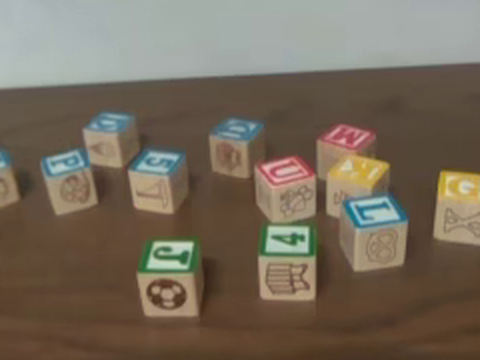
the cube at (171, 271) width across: 3.3 cm.
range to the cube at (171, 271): 33.6 cm.
